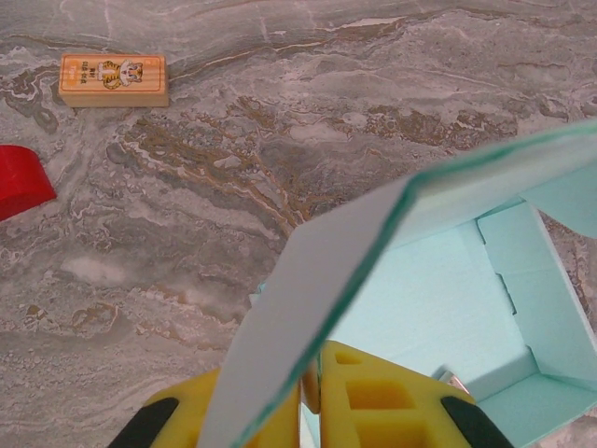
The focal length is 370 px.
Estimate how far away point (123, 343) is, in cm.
18.8
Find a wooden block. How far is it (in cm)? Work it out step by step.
Position in the image: (94, 79)
Opposite edges: (60, 80), (167, 80)
Size in pixels = 167 - 60 = 107 px
True size: about 6.1 cm
Depth = focal length * true size / size in pixels = 370 * 6.1 / 107 = 21.1 cm
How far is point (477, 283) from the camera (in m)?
0.223
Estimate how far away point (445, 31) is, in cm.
29.9
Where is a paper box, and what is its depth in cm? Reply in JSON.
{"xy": [436, 273], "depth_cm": 22.0}
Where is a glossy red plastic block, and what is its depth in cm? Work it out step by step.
Position in the image: (25, 187)
Opposite edges: (27, 148), (27, 208)
Size in pixels = 208 - 148 = 60 px
True size: about 3.4 cm
Depth = focal length * true size / size in pixels = 370 * 3.4 / 60 = 21.0 cm
